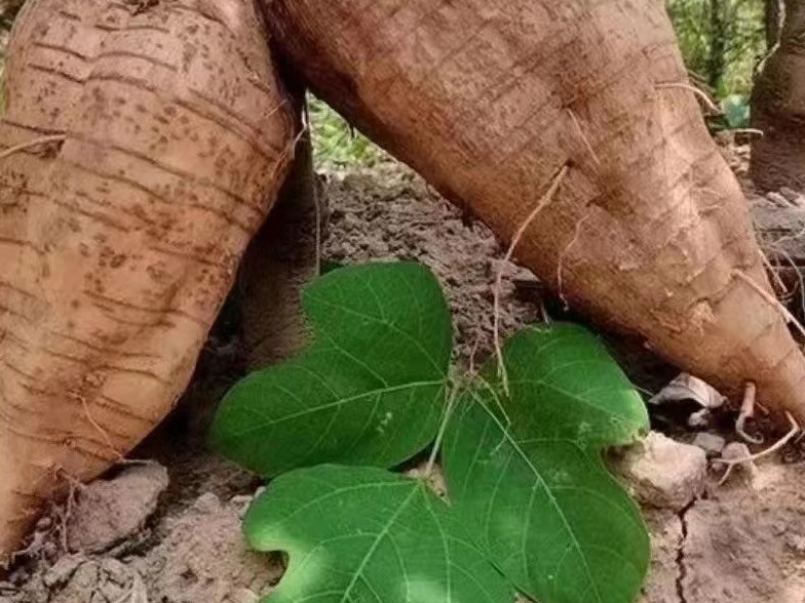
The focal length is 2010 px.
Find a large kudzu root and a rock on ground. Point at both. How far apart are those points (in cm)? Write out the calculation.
Large kudzu root: pixel (119, 191), depth ≈ 96.5 cm
Rock on ground: pixel (663, 472), depth ≈ 98.2 cm
Difference across the image ≈ 29.8 cm
Depth difference = 98.2 − 96.5 = 1.7 cm
Distance = √(difference across the image² + depth difference²) = √(29.8² + 1.7²) = 29.8 cm
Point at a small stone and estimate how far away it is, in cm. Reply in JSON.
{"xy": [115, 508], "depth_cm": 99.2}
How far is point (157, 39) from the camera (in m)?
0.985
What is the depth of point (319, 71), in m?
1.029
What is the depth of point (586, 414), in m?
0.971
